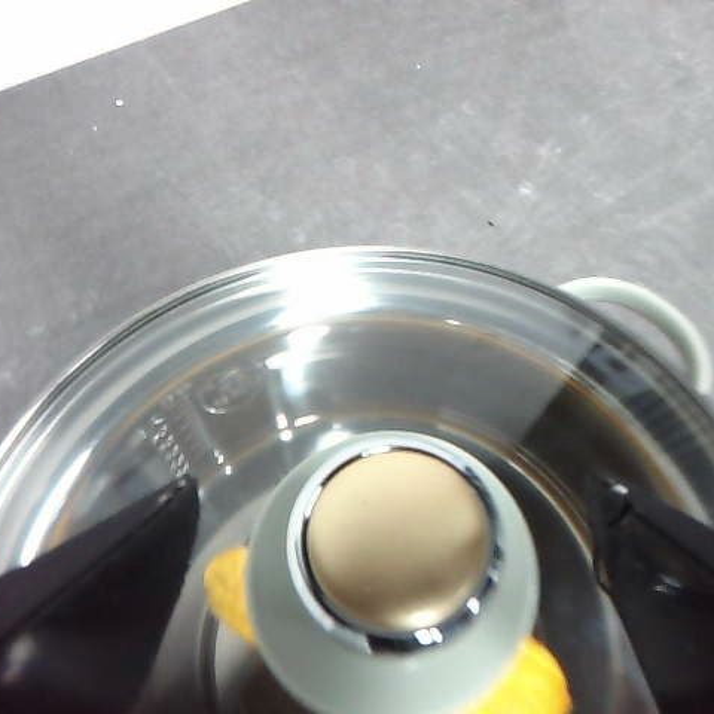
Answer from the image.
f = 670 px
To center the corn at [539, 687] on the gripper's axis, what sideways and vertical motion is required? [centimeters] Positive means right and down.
+4.9, +11.2
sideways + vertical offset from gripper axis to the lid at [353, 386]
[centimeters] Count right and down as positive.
-1.6, +3.3
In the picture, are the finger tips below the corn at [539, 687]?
no
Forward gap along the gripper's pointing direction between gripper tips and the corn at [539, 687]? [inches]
2.3
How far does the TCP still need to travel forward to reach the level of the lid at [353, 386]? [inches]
5.2
